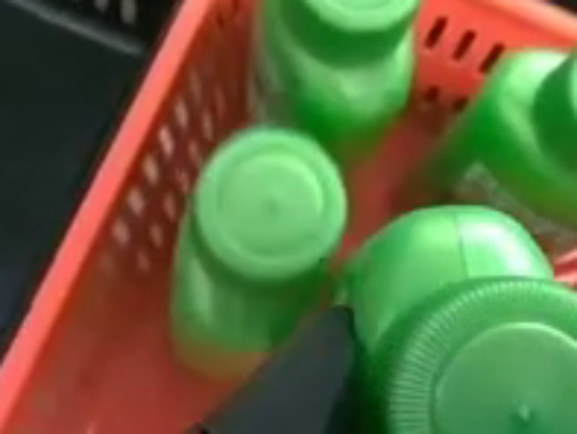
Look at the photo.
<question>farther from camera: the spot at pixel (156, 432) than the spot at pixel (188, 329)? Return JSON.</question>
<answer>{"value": true}</answer>
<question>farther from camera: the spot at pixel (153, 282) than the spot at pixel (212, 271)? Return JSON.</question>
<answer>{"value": true}</answer>
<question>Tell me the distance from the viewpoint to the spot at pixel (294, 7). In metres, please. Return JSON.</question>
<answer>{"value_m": 0.147}</answer>
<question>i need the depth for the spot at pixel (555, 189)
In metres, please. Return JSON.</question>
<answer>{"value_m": 0.160}</answer>
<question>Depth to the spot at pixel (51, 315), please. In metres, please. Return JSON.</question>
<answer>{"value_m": 0.168}</answer>
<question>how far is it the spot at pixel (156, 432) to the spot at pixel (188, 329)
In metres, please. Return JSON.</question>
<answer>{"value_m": 0.069}</answer>
